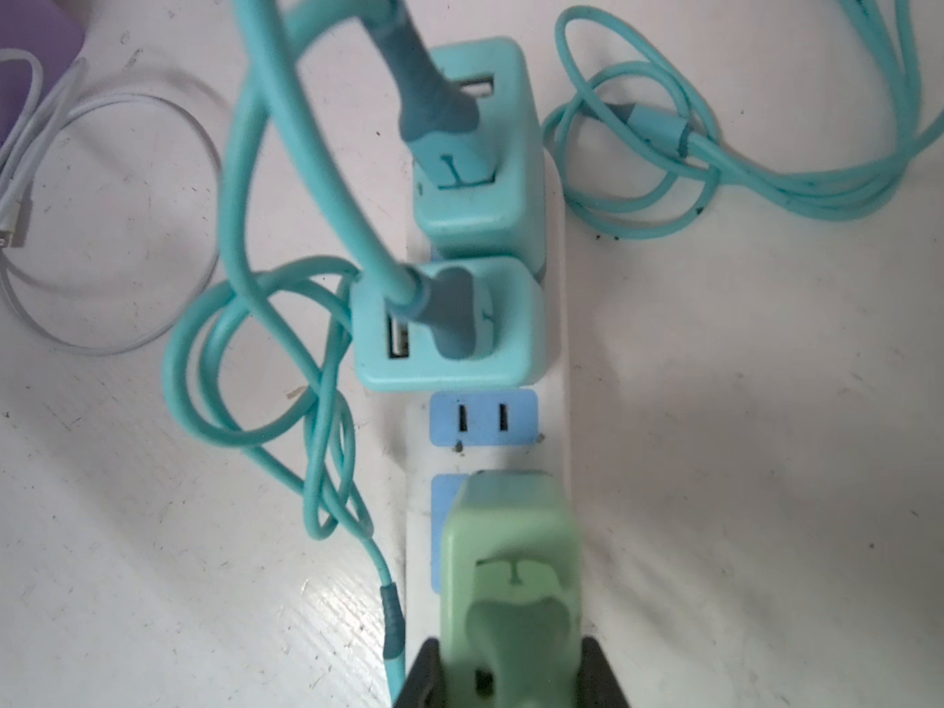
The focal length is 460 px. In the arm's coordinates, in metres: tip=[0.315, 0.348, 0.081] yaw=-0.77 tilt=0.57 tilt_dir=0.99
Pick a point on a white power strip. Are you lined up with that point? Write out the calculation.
White power strip: at (433, 461)
Going straight down, the gripper lands at: (504, 659)
Gap right in the image ~ -0.028 m
Gap up in the image ~ 0.037 m
Image right, in the arm's axes = (cos(yaw), sin(yaw)) = (cos(-0.77), sin(-0.77)) = (0.718, -0.696)
Image up, in the arm's axes = (-sin(yaw), cos(yaw)) = (0.696, 0.718)
Move = gap right * image right + gap up * image up = -0.028 * (0.718, -0.696) + 0.037 * (0.696, 0.718) = (0.006, 0.046) m
New position = tip + move = (0.315, 0.348) + (0.006, 0.046) = (0.321, 0.394) m
Length of the move = sqrt(0.006**2 + 0.046**2) = 0.046 m
Lined up (within 0.02 m)? 0.046 >= 0.02, so no
